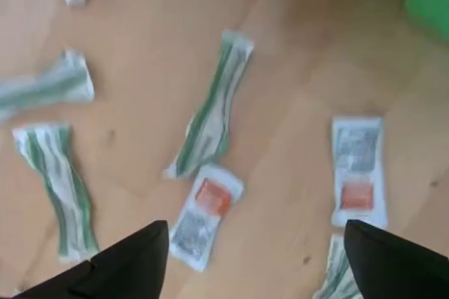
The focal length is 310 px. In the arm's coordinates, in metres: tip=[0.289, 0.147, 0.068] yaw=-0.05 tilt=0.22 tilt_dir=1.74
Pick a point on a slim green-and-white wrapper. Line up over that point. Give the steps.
Slim green-and-white wrapper: at (206, 145)
Spot straight below the gripper: (250, 193)
Offset right in the picture ≈ -0.025 m
Offset up in the picture ≈ 0.028 m
Picture right, in the arm's axes = (cos(yaw), sin(yaw)) = (cos(-0.05), sin(-0.05)) = (0.999, -0.050)
Picture up, in the arm's axes = (-sin(yaw), cos(yaw)) = (0.050, 0.999)
Move = offset right * picture right + offset up * picture up = -0.025 * (0.999, -0.050) + 0.028 * (0.050, 0.999) = (-0.024, 0.029) m
Target = tip + move = (0.289, 0.147) + (-0.024, 0.029) = (0.265, 0.176) m
Distance to move = sqrt((-0.024)^2 + 0.029^2) = 0.038 m
Lined up before moving (within 0.02 m)? 0.038 >= 0.02, so no
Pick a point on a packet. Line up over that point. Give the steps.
Packet: at (216, 191)
Spot straight below the gripper: (250, 193)
Offset right in the picture ≈ -0.020 m
Offset up in the picture ≈ 0.001 m
Picture right, in the arm's axes = (cos(yaw), sin(yaw)) = (cos(-0.05), sin(-0.05)) = (0.999, -0.050)
Picture up, in the arm's axes = (-sin(yaw), cos(yaw)) = (0.050, 0.999)
Move = offset right * picture right + offset up * picture up = -0.020 * (0.999, -0.050) + 0.001 * (0.050, 0.999) = (-0.020, 0.002) m
Target = tip + move = (0.289, 0.147) + (-0.020, 0.002) = (0.269, 0.149) m
Distance to move = sqrt((-0.020)^2 + 0.002^2) = 0.02010 m
Lined up before moving (within 0.02 m)? 0.02010 >= 0.02, so no
